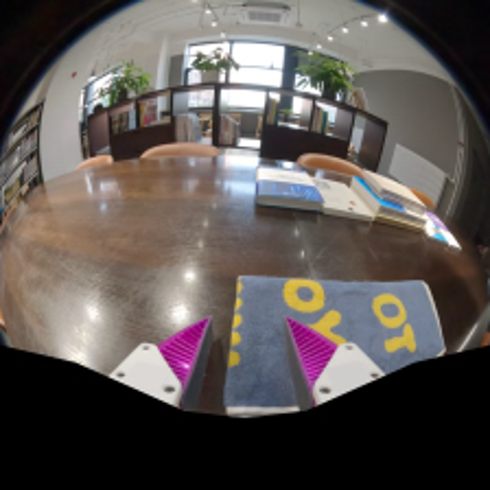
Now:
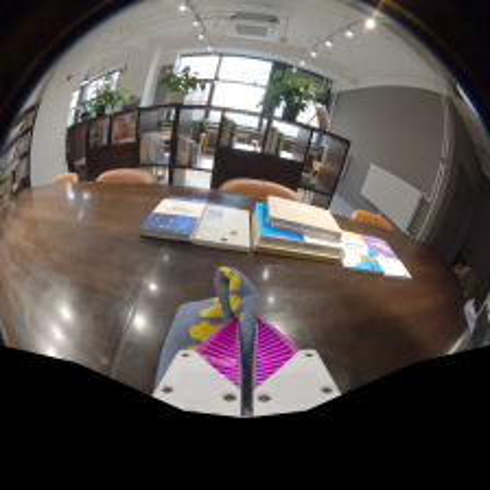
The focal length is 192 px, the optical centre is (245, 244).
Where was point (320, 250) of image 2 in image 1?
[415, 221]
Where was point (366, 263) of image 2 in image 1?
[437, 234]
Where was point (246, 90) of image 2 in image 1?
[265, 74]
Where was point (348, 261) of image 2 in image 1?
[428, 232]
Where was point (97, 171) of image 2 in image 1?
[125, 158]
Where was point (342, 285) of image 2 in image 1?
[433, 251]
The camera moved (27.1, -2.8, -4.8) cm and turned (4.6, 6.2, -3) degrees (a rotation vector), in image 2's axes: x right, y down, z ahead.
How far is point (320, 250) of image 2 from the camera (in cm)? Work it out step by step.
In image 1: (415, 221)
Lens distortion: too large to triangulate
Depth ≈ 51.6 cm
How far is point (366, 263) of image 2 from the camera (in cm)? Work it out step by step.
In image 1: (437, 234)
Lens distortion: too large to triangulate
Depth ≈ 54.2 cm
